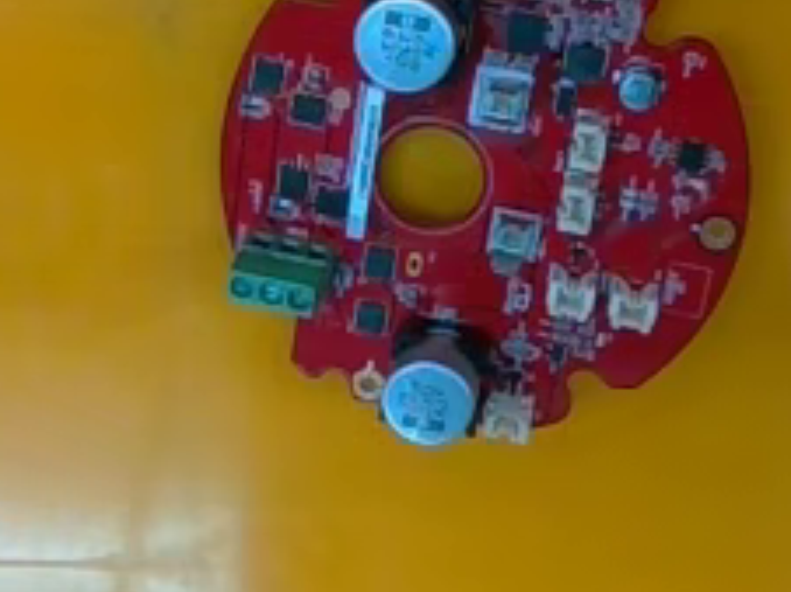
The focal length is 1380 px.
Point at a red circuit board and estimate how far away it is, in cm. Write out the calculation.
Position in the image: (663, 215)
Opposite edges: (224, 196), (745, 207)
Size in pixels = √((745 - 224)² + (207 - 196)²) = 521 px
Actual size ≈ 9.1 cm
Distance = focal length × actual size / size in pixels = 1380 × 9.1 / 521 = 24.1 cm
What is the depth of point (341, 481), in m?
0.27
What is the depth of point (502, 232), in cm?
23.9
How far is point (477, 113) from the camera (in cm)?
23.3
